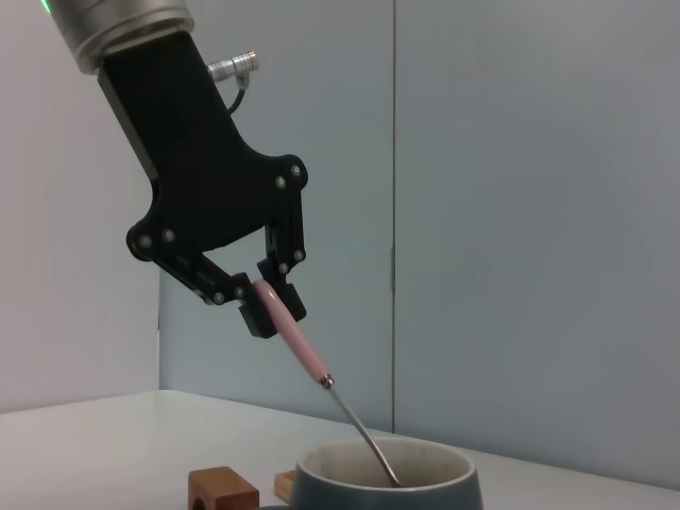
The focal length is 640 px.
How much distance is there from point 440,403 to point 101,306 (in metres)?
0.471

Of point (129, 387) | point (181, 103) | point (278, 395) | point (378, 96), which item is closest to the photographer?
point (181, 103)

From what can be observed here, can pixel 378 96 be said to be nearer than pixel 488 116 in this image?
No

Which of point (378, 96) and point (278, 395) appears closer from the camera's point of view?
point (378, 96)

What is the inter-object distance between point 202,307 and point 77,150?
0.259 meters

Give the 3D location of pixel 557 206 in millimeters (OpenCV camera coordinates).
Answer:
(193, -46, 595)

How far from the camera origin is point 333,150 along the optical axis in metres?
0.757

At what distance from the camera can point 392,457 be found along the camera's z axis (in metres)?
0.310

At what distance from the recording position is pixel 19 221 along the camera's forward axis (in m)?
0.771

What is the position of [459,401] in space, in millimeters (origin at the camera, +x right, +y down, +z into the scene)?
(114, 147, 653)

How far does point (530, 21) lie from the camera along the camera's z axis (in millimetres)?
617

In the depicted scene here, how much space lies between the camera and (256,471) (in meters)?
0.551

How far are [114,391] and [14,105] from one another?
38.4cm

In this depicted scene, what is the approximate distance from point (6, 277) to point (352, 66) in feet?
1.549

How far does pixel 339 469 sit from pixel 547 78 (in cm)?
44.3

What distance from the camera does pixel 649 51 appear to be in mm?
550

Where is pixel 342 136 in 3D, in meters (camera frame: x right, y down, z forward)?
(-0.005, -0.140, 0.749)

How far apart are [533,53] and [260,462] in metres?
0.456

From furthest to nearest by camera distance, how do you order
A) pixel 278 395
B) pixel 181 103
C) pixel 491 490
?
pixel 278 395 → pixel 491 490 → pixel 181 103

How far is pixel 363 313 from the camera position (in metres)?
0.727

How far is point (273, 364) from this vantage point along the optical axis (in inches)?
31.79

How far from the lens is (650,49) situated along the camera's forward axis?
1.803ft

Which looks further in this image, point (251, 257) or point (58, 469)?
point (251, 257)
